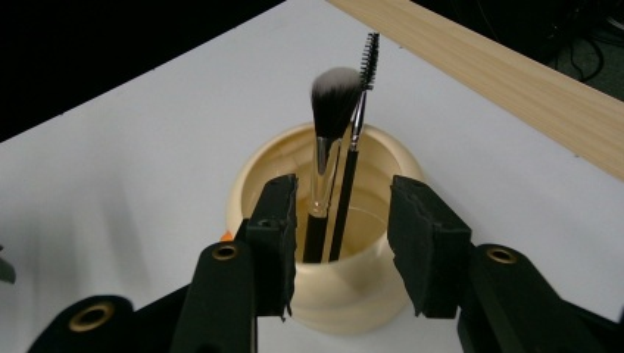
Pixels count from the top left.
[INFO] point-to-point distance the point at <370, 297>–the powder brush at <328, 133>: 8.0 centimetres
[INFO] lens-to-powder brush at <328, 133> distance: 16.2 centimetres
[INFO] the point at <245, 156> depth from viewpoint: 31.0 centimetres
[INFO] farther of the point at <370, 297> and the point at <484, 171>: the point at <484, 171>
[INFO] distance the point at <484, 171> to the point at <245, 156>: 21.0 centimetres
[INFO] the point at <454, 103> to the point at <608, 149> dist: 13.3 centimetres
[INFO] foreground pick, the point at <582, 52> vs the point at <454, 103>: the point at <454, 103>
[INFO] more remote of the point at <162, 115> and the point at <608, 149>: the point at <162, 115>
